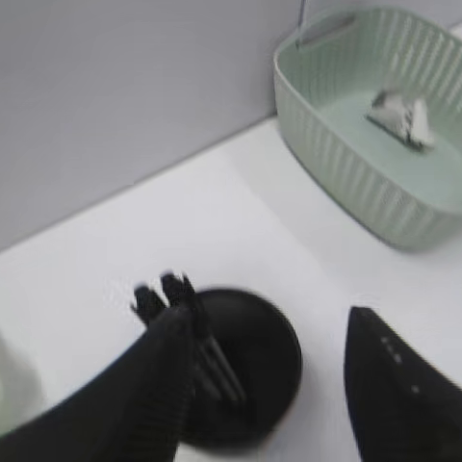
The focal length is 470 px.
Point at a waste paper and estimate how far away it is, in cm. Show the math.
Position in the image: (401, 115)
Edges: (394, 137), (420, 99)
Size in the image = sqrt((420 - 394)^2 + (137 - 99)^2) = 46 px
Real size ≈ 4.0 cm
Depth = focal length * real size / size in the image = 470 * 4.0 / 46 = 40.9 cm
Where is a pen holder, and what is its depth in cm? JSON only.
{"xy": [239, 366], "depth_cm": 24.6}
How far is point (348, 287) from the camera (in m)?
0.363
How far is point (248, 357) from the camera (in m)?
0.248
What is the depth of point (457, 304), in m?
0.357
